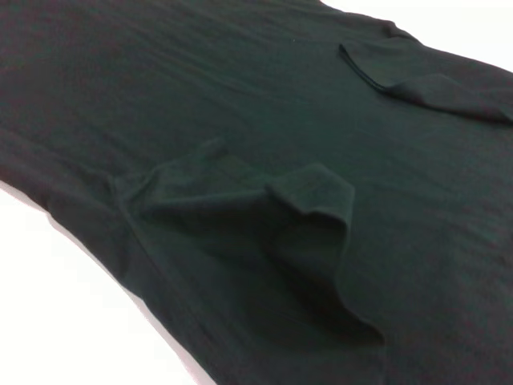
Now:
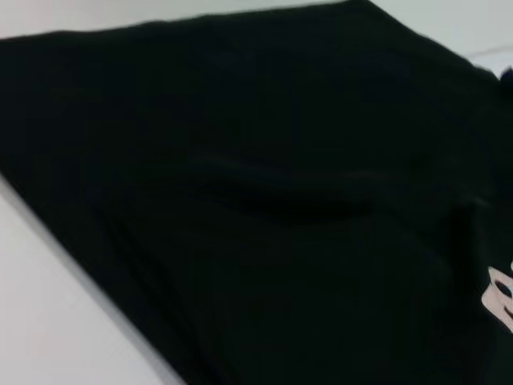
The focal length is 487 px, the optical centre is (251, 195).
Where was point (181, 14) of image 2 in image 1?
out of view
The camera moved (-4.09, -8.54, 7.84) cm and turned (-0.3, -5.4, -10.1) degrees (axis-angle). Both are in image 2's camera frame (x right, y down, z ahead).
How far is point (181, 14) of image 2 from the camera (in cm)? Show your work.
Match in image 1: out of view, so can't triangulate
Depth ≈ 53.7 cm
